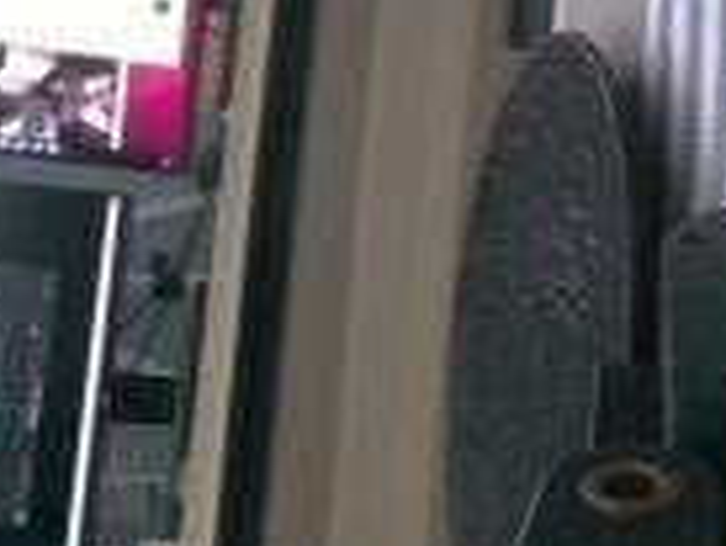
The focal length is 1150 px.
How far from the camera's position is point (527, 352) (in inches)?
16.50

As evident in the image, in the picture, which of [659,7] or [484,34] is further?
[484,34]

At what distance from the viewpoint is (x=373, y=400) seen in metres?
1.47

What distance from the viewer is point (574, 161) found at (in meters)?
0.38

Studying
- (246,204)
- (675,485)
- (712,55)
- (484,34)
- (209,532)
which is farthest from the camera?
(484,34)

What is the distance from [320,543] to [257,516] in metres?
0.33

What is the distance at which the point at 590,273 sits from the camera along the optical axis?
0.36 m

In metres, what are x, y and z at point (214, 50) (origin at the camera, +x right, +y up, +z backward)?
(-0.208, 0.332, -1.807)

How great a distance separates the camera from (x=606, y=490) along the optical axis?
7.1cm

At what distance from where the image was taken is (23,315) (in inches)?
71.39

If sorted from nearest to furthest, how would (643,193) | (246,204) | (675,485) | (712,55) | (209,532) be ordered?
(675,485) < (712,55) < (643,193) < (246,204) < (209,532)

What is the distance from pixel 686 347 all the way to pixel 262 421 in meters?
1.07

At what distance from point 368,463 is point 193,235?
0.76 meters

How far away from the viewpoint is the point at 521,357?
16.77 inches

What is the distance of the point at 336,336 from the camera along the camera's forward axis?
146.9 centimetres

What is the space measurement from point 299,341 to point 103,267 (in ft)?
1.57

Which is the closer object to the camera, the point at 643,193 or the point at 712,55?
the point at 712,55

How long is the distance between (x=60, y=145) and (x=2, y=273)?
0.20 metres

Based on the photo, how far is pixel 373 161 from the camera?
149.6 centimetres

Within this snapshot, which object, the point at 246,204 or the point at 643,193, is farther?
the point at 246,204

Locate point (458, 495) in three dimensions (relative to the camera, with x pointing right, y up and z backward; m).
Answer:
(0.038, -0.086, -0.451)

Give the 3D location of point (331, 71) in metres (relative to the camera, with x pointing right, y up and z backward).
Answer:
(-0.034, 0.253, -1.495)

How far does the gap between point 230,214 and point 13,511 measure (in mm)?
642
